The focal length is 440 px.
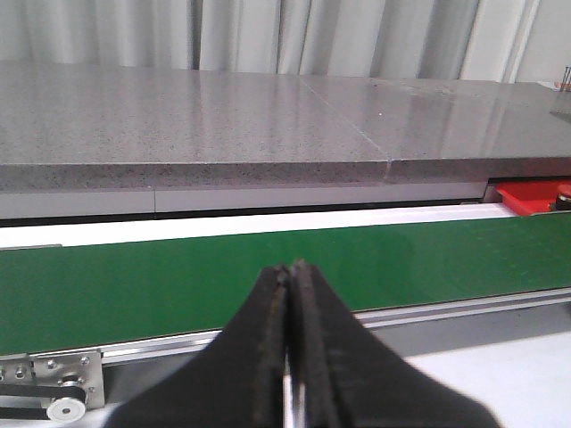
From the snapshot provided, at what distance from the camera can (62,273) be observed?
1.435 feet

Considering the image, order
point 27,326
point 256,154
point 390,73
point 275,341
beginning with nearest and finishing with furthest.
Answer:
point 275,341
point 27,326
point 256,154
point 390,73

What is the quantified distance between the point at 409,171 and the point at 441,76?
33.10 inches

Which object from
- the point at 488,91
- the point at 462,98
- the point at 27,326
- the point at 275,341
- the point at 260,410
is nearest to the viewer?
the point at 260,410

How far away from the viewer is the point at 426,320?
45.7cm

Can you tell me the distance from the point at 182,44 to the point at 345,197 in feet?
2.36

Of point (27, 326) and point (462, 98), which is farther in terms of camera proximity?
point (462, 98)

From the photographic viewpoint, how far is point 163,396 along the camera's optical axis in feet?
0.21

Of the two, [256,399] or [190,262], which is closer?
[256,399]

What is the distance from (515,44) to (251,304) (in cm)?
157.5

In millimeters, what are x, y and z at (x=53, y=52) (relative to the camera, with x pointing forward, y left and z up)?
(1139, 600, 367)

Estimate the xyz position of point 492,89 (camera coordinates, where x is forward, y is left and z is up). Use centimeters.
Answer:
(131.4, -61.6, 31.2)

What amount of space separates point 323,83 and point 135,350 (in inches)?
38.57

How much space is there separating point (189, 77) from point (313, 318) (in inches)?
44.67

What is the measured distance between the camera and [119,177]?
626 mm

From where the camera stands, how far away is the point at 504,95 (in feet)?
4.08

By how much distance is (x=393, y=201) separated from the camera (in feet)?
2.55

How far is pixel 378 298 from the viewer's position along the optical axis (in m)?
0.44

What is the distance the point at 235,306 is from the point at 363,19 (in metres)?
1.11

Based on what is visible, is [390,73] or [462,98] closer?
[462,98]

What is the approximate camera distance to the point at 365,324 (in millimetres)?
430

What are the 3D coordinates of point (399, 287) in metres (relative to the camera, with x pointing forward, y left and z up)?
(0.460, -0.118, -0.098)

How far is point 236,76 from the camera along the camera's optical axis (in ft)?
3.95
